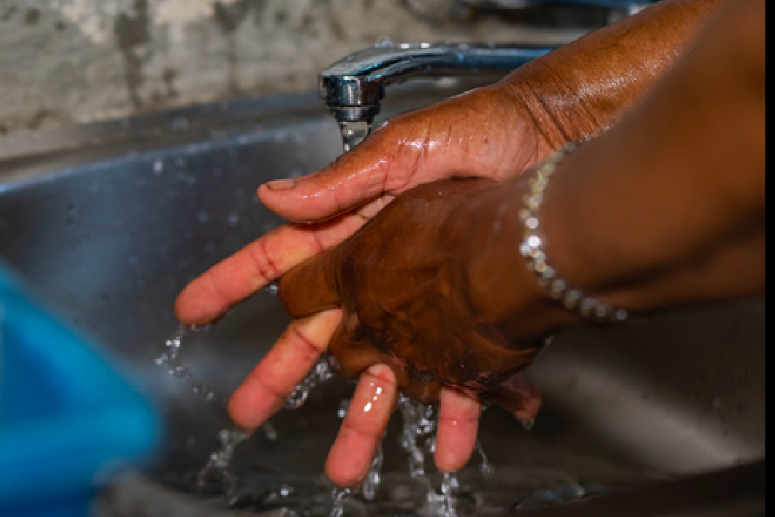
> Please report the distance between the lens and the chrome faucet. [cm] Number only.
53.2
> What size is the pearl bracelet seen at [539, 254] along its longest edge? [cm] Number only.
6.0
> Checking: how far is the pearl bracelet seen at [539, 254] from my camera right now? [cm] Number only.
40.8
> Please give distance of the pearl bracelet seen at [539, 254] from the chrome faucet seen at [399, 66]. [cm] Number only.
16.5
